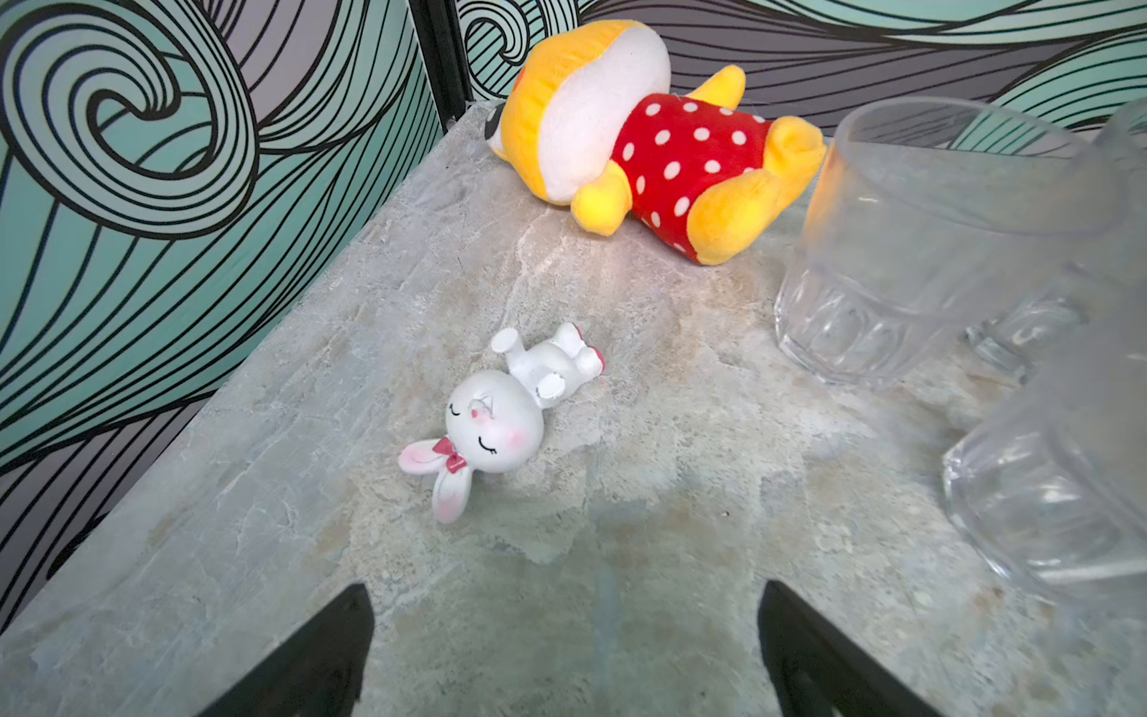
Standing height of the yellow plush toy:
3.3 in
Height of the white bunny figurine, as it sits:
1.6 in
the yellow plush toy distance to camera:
8.9 in
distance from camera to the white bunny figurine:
6.1 in
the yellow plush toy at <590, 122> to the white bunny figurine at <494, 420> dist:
6.7 in
